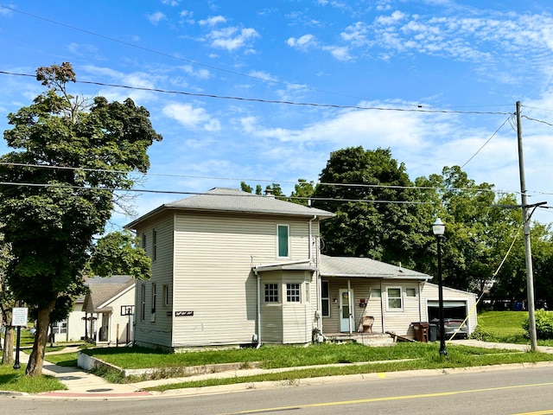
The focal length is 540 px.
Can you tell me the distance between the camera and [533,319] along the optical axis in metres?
21.1

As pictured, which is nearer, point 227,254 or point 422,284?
point 227,254

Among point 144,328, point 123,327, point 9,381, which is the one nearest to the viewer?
point 9,381

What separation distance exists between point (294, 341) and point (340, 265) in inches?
267

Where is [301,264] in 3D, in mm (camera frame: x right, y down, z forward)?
(1123, 2619, 24469)

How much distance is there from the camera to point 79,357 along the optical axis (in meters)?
24.6

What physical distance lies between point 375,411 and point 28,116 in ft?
48.1

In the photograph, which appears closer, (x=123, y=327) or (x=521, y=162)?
(x=521, y=162)

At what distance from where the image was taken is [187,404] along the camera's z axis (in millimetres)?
12133

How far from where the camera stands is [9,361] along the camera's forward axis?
90.0 feet

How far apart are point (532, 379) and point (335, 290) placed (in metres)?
13.5

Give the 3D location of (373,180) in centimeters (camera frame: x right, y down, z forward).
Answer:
(791, -222, 4369)

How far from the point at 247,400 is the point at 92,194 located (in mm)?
9014

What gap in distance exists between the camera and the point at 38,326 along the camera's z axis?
18594mm

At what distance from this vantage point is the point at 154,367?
17984 mm

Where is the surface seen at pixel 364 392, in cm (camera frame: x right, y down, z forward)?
(210, 443, 1283)

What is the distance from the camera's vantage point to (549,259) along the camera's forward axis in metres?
58.9

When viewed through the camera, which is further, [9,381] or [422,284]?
[422,284]

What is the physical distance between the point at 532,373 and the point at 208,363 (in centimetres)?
1042

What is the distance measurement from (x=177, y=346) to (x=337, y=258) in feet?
40.7

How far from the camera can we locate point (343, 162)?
46.4m

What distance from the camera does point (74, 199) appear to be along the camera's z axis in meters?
17.1

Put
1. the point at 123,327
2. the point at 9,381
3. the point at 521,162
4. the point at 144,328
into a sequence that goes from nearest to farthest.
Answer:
the point at 9,381
the point at 521,162
the point at 144,328
the point at 123,327
